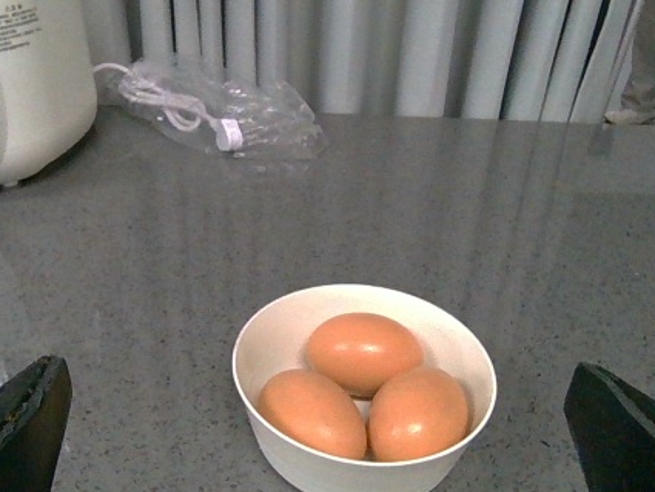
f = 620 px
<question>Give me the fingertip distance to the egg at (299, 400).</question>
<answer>17.3 cm.</answer>
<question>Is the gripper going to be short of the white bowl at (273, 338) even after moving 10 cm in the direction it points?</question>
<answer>Yes.</answer>
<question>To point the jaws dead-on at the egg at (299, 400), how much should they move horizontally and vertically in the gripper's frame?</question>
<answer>1.0 cm to the right and 12.3 cm down.</answer>
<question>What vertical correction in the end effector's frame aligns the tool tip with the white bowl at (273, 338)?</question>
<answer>12.8 cm down.</answer>
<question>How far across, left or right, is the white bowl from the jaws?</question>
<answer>0.1 cm to the left.</answer>
